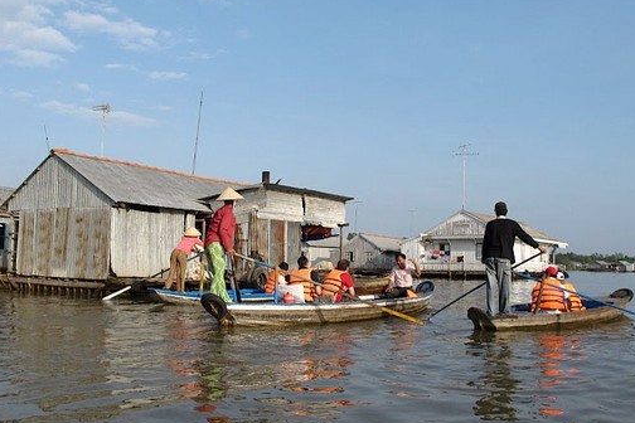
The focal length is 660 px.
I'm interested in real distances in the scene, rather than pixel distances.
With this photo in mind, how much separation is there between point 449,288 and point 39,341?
25.0 metres

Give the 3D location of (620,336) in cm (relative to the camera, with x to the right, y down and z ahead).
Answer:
(566, 235, 1243)

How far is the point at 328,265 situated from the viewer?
24033 millimetres

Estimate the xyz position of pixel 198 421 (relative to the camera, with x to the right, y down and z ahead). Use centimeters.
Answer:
(-104, 183, 568)

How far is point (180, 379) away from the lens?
738 cm

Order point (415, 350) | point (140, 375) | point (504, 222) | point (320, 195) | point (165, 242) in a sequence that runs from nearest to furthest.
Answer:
point (140, 375) < point (415, 350) < point (504, 222) < point (165, 242) < point (320, 195)

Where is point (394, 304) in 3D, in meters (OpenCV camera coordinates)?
(1.80, 2.16, 15.31)

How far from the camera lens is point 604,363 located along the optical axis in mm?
9294

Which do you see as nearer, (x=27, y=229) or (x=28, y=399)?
(x=28, y=399)

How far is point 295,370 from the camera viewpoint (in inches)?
324

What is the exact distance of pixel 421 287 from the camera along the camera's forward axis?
1825 centimetres

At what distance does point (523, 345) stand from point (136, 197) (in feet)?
49.7

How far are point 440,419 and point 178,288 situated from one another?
586 inches

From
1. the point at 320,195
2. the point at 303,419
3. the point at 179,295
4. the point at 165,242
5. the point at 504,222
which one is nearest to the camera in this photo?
the point at 303,419

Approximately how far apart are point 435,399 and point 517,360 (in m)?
3.03

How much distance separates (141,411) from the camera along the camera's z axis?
5.97 m

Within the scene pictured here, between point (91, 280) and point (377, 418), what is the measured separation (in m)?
17.7

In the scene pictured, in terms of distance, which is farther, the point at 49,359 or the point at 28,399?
the point at 49,359

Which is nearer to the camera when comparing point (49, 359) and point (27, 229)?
point (49, 359)

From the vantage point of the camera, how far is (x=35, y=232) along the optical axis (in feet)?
77.9

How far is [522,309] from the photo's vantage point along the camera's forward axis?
14.6 metres

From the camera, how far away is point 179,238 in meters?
23.4

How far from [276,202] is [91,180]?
6.73 m
